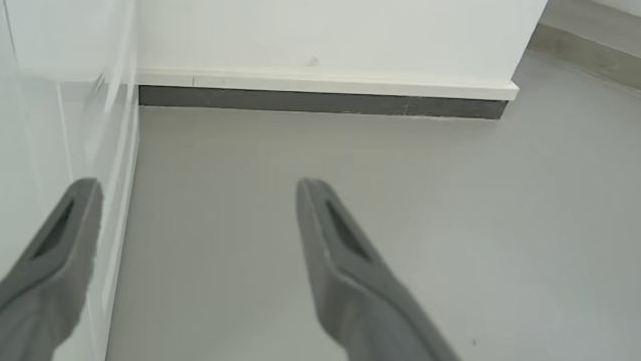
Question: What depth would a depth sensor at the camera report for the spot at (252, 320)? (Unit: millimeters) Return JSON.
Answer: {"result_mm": 601}

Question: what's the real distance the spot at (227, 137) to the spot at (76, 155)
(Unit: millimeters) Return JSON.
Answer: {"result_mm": 557}

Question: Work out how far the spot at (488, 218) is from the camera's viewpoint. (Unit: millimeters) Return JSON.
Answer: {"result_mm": 831}

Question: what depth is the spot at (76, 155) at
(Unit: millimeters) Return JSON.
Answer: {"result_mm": 304}

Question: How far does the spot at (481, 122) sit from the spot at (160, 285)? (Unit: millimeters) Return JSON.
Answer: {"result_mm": 695}

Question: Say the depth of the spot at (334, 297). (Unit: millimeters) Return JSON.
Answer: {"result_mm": 93}

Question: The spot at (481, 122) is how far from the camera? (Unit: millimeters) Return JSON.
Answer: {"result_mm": 1031}

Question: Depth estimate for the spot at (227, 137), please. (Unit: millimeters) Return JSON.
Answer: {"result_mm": 858}

